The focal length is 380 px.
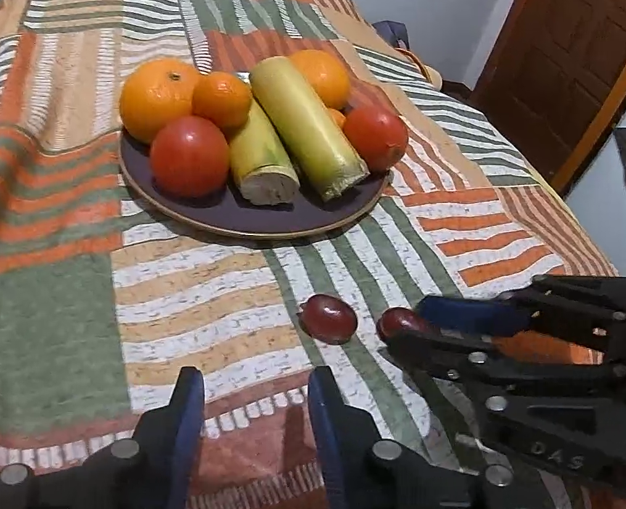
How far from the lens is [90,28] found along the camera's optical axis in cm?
31.3

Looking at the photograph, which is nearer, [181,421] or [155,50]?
[181,421]

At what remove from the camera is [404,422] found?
0.518 ft

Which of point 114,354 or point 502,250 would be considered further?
point 502,250

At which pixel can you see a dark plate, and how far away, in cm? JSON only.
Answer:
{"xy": [257, 223], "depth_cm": 21.6}

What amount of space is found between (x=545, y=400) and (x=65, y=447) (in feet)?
0.604

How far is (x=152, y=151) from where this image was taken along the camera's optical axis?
19.9cm

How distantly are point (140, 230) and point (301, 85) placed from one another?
5.58 inches

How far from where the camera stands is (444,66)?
1.929m

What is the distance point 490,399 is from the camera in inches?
4.45

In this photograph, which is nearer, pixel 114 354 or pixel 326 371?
pixel 326 371

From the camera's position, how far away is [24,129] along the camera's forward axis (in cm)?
20.4

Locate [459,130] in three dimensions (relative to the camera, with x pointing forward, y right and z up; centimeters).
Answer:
(37.5, 16.1, 13.4)

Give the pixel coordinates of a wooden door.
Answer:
[584,19]

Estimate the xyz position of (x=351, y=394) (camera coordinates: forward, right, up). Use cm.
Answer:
(16.4, 1.9, -6.3)

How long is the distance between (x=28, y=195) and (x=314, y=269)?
0.198 meters

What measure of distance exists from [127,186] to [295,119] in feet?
0.384

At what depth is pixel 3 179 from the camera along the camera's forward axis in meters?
0.176

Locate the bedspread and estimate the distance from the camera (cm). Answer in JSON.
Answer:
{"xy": [10, 229], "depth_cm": 18.2}

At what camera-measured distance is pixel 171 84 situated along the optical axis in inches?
8.56
